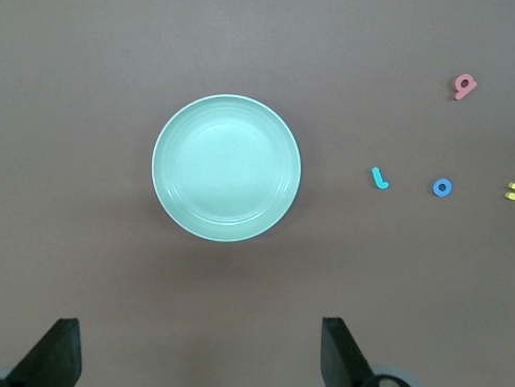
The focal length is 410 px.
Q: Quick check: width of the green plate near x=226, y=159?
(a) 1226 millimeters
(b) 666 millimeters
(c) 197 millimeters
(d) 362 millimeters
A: c
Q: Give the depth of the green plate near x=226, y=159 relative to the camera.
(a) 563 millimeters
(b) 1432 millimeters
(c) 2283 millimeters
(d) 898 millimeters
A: a
